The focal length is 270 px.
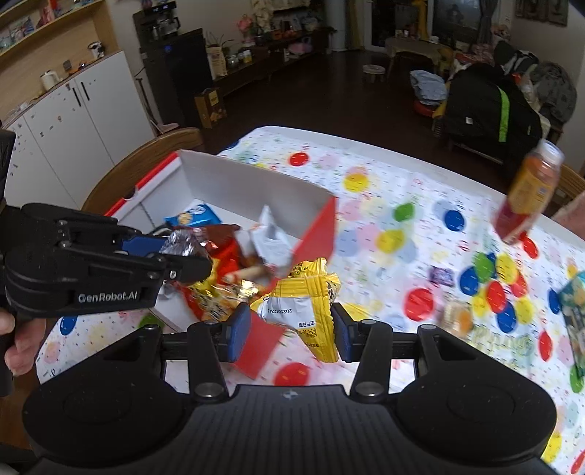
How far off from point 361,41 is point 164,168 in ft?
16.12

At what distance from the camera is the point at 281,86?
2.67m

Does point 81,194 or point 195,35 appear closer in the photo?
point 81,194

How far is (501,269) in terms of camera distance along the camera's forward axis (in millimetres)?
335

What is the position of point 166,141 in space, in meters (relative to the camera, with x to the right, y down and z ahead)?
(-0.324, -0.270, 0.631)

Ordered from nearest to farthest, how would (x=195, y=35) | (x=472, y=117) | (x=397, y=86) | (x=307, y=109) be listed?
(x=472, y=117), (x=195, y=35), (x=307, y=109), (x=397, y=86)

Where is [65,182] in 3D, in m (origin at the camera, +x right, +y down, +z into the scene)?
(-1.495, -0.410, 1.333)

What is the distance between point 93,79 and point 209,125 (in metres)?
1.14

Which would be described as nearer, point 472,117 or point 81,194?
point 472,117

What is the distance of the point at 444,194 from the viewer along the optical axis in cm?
44.3

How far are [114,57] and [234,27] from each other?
1.64 metres

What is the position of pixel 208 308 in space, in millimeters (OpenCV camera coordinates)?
(-93, 73, 297)

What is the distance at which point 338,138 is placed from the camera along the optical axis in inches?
22.58

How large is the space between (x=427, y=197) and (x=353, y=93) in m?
2.48

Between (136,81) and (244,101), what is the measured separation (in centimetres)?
113.8

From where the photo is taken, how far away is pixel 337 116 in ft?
6.91

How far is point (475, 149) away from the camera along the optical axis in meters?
1.47

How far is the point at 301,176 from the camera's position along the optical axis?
19.61 inches

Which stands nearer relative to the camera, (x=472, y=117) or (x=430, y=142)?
(x=472, y=117)

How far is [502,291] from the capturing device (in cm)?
31.3

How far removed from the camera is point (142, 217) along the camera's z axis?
390mm

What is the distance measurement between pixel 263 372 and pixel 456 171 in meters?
1.81

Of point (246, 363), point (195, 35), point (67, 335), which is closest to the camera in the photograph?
point (246, 363)
